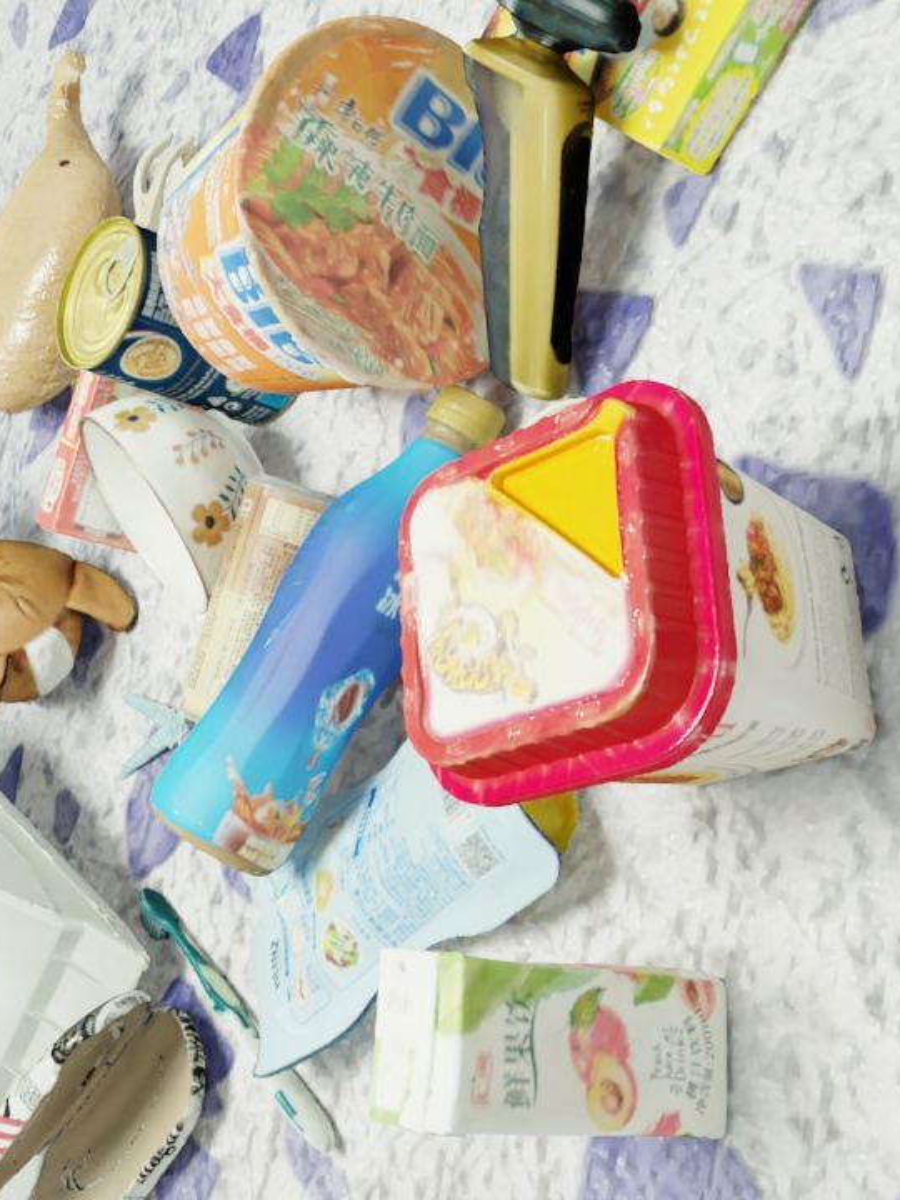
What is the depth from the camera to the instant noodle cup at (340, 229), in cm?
65.6
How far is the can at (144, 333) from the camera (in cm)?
76.3
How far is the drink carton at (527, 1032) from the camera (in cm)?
47.9
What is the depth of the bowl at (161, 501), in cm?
75.8
